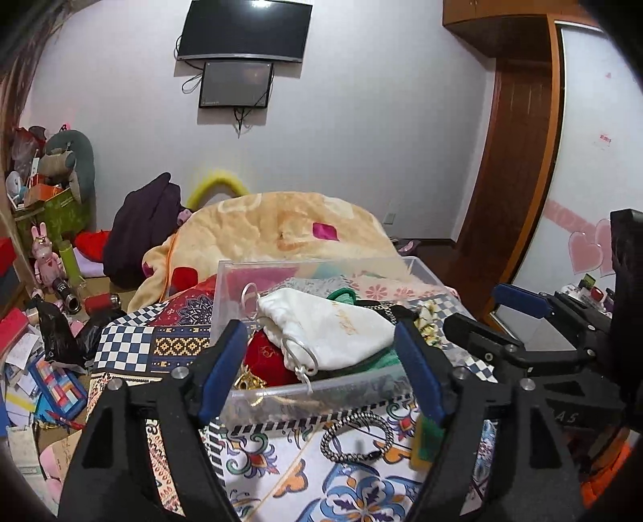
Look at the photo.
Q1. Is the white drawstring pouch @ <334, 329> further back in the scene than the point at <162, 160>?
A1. no

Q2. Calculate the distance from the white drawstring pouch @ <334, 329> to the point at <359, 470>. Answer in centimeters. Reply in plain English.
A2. A string stretched from the white drawstring pouch @ <334, 329> to the point at <359, 470> would measure 13.3 centimeters.

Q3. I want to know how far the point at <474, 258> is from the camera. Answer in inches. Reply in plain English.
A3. The camera is separated from the point at <474, 258> by 79.6 inches.

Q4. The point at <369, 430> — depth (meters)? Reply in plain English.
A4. From the viewpoint of this photo, the point at <369, 430> is 0.187 meters away.

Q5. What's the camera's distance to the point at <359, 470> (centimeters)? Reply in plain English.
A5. Along the camera's viewing axis, the point at <359, 470> is 15.0 centimeters out.

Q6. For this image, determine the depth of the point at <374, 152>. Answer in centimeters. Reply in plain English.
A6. The point at <374, 152> is at a depth of 160.5 centimeters.

